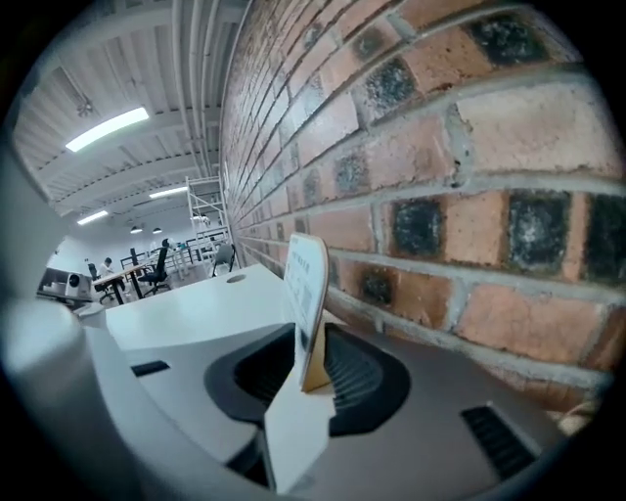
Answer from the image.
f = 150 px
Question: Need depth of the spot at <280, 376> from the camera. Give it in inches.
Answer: 3.1

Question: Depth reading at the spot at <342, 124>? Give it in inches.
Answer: 4.9

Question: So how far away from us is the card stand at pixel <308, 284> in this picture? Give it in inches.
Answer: 4.0

